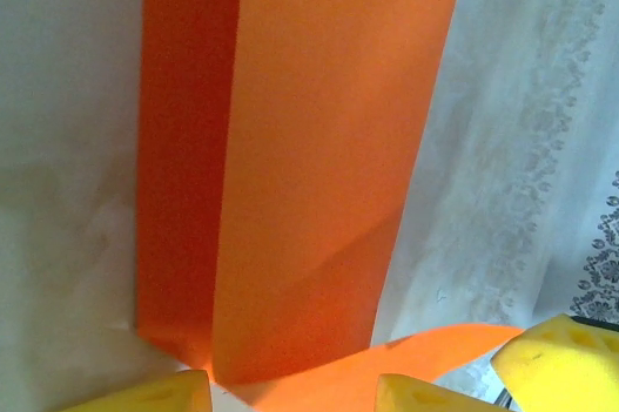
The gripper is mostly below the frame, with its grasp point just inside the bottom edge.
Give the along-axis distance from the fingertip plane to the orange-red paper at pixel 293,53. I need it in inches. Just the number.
1

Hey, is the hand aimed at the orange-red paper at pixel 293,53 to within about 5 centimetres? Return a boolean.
false

